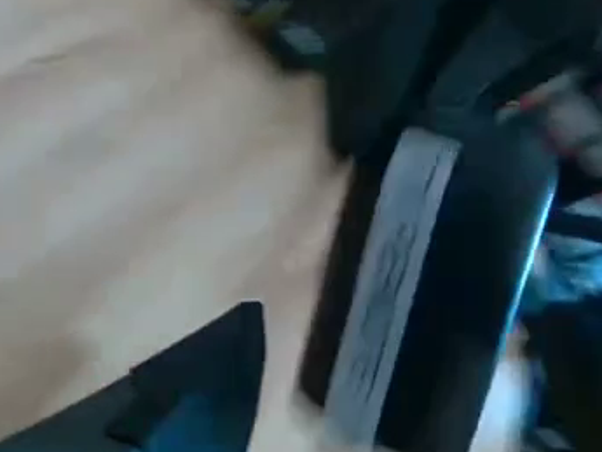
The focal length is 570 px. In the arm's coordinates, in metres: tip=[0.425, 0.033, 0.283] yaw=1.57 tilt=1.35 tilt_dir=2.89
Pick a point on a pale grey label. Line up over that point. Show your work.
Pale grey label: at (393, 278)
Spot straight below the gripper: (356, 361)
Gap right in the image: about -0.003 m
Gap up in the image: about 0.013 m
Image right, in the arm's axes = (cos(yaw), sin(yaw)) = (cos(1.57), sin(1.57)) = (0.001, 1.000)
Image up, in the arm's axes = (-sin(yaw), cos(yaw)) = (-1.000, 0.001)
Move = gap right * image right + gap up * image up = -0.003 * (0.001, 1.000) + 0.013 * (-1.000, 0.001) = (-0.013, -0.003) m
Goal = tip + move = (0.425, 0.033) + (-0.013, -0.003) = (0.412, 0.030) m
Distance to move = sqrt((-0.013)^2 + (-0.003)^2) = 0.013 m
Already lined up (within 0.02 m)? 0.013 < 0.02, so yes
